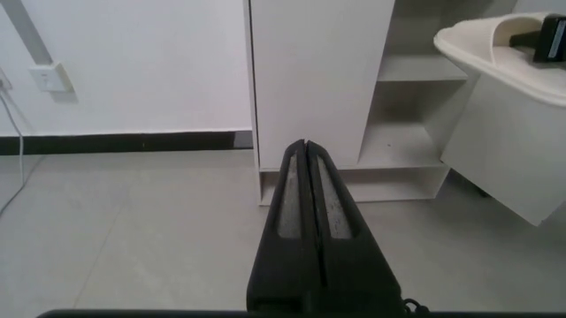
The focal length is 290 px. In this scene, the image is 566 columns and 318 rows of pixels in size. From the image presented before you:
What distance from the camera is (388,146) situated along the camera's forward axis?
761 mm

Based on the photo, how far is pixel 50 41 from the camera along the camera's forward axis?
0.730 m

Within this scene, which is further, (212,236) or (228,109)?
(228,109)

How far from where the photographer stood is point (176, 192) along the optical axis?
824 mm

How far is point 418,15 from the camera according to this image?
0.716 m

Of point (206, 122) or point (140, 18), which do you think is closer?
point (140, 18)

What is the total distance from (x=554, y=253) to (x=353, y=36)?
29.46 inches

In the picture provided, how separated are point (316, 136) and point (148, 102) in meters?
0.522

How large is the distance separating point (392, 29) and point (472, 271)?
25.07 inches

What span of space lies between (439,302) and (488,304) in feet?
0.345

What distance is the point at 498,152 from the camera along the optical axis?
1.938ft

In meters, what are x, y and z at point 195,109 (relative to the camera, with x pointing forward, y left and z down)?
(0.873, 0.252, -0.161)

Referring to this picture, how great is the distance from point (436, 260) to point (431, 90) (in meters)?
0.437

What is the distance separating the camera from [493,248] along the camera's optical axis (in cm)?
71.8

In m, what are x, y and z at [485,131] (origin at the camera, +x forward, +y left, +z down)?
(0.601, -0.437, -0.068)

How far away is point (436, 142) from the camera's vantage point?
747 millimetres

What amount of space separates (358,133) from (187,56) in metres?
0.494

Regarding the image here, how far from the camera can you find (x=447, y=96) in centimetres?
69.2

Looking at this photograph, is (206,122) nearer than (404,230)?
No

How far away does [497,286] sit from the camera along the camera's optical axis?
0.646 metres

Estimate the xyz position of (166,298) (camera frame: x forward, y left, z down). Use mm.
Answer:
(613, 240, 288)
